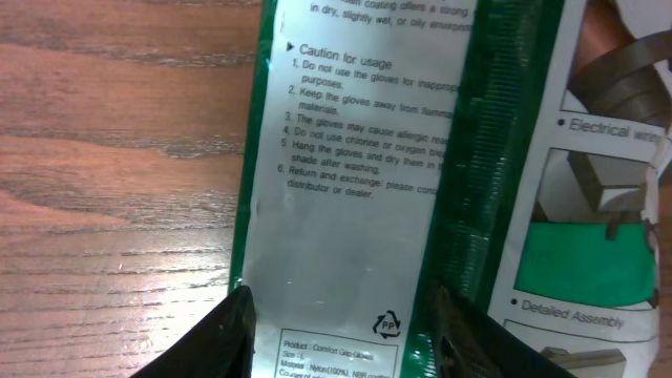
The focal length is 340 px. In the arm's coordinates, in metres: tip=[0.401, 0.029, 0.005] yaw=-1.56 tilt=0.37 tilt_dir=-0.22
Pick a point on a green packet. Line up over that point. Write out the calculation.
Green packet: at (347, 211)
Spot straight below the gripper: (332, 311)
Offset right in the picture ≈ 0.004 m
Offset up in the picture ≈ 0.028 m
Picture right, in the arm's axes = (cos(yaw), sin(yaw)) = (cos(-1.56), sin(-1.56)) = (0.011, -1.000)
Picture up, in the arm's axes = (-sin(yaw), cos(yaw)) = (1.000, 0.011)
Move = offset right · picture right + offset up · picture up = 0.004 · (0.011, -1.000) + 0.028 · (1.000, 0.011) = (0.028, -0.004) m
Goal = tip + move = (0.401, 0.029) + (0.028, -0.004) = (0.429, 0.025) m
Length of the move = √(0.028² + (-0.004)²) = 0.028 m
Lined up before moving (within 0.02 m)? 0.028 ≥ 0.02, so no
